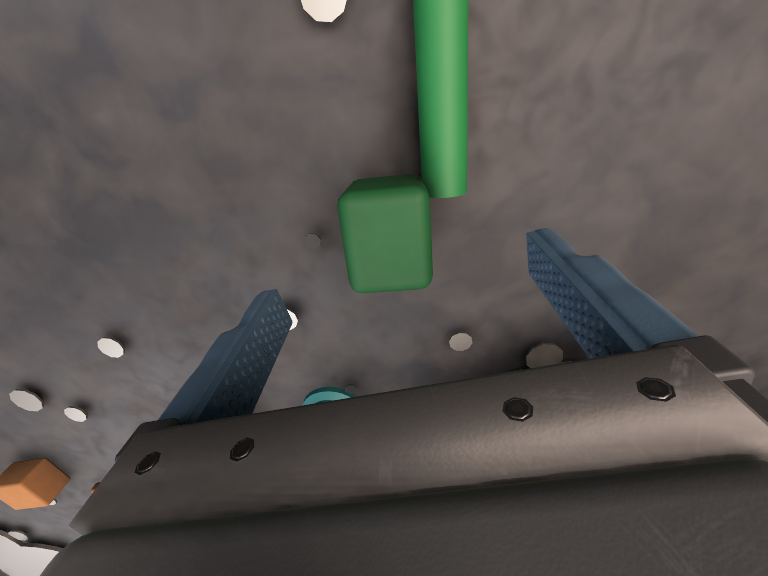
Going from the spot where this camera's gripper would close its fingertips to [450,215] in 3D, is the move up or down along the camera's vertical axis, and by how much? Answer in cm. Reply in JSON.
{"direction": "up", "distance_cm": 4.8}

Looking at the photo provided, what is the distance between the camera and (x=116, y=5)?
0.610 ft

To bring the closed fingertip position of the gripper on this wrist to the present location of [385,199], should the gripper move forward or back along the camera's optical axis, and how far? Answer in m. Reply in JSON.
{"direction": "forward", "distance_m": 0.021}

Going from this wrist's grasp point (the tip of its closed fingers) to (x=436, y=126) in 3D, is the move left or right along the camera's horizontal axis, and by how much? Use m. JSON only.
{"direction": "right", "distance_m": 0.020}

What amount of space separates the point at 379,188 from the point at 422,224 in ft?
0.096

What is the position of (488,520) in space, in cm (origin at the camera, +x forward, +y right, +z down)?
(4.3, 1.3, 2.9)

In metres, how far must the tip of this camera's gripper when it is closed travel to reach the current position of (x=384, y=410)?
0.094

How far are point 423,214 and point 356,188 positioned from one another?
4.0cm

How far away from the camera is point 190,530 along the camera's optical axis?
5.3 cm

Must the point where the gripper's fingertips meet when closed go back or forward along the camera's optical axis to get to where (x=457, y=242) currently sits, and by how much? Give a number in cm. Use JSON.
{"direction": "forward", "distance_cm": 9.5}

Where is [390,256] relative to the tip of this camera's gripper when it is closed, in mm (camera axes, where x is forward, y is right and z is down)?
(34, -3, -14)

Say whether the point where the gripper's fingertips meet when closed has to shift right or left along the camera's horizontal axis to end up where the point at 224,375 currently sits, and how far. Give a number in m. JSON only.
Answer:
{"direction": "left", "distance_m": 0.058}

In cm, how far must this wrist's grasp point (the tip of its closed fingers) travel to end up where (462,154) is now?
8.2

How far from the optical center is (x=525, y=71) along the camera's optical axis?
0.635 feet

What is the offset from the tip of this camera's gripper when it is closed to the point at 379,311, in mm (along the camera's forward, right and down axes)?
(128, -11, 23)

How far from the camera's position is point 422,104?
0.175 meters

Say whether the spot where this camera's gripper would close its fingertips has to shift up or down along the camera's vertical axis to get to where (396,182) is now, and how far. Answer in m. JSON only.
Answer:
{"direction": "up", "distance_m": 0.056}

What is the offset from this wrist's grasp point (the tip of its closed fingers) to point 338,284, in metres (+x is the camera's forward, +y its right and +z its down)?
(0.117, -0.043, 0.000)

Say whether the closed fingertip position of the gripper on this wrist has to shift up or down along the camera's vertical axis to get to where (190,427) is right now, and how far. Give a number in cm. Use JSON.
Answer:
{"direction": "down", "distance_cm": 3.3}

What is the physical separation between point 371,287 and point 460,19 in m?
0.136
